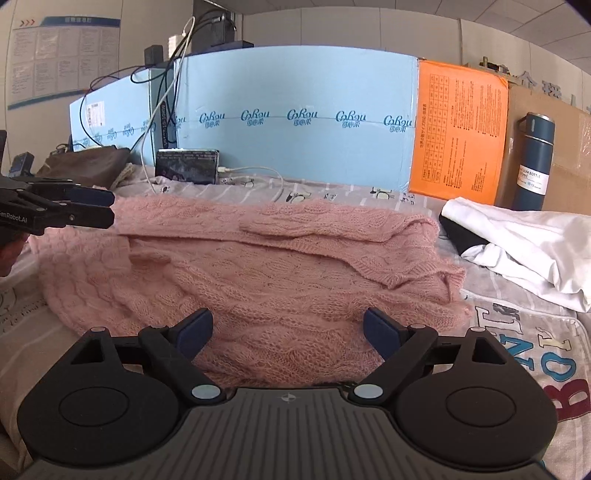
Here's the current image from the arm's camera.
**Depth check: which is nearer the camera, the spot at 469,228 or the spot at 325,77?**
The spot at 469,228.

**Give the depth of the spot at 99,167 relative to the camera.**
47.1 centimeters.

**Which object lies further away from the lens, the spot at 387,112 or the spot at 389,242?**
The spot at 387,112.

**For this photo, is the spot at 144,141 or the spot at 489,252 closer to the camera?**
The spot at 489,252.

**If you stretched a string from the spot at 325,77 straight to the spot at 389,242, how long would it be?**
32.6 centimeters.

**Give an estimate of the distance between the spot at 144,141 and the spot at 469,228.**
64.8 centimeters.

